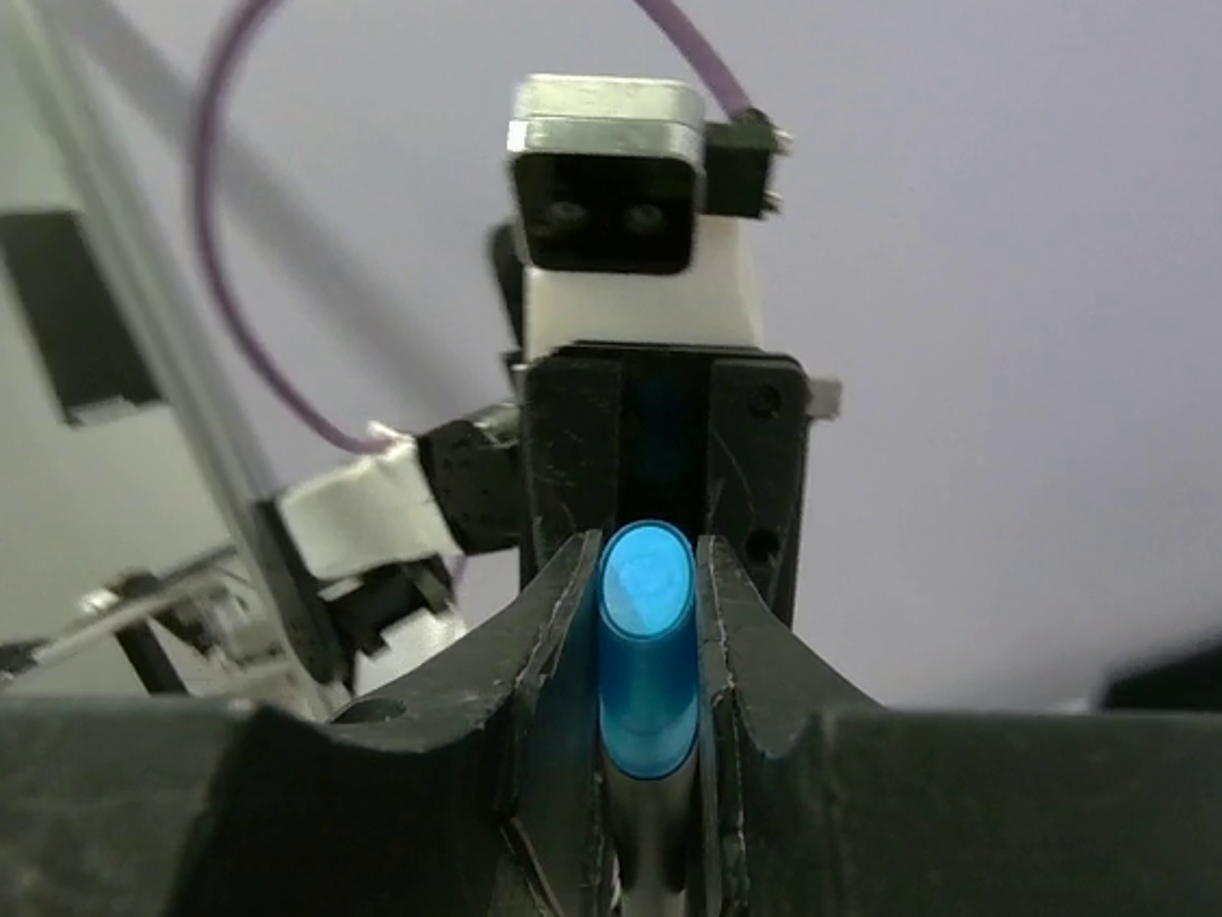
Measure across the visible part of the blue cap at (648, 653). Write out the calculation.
True size ~ 3.8 cm
Edges: (648, 521), (648, 777)
Apparent size = 777 - 521 = 256 px
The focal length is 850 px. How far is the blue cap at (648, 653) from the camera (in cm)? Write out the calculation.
Depth = focal length * true size / apparent size = 850 * 3.8 / 256 = 12.6 cm
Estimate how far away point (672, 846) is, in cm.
13.7
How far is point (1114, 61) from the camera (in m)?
0.670
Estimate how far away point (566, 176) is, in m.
0.186
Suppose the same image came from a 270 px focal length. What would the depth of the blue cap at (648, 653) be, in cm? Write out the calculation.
Depth = focal length * true size / apparent size = 270 * 3.8 / 256 = 4.0 cm
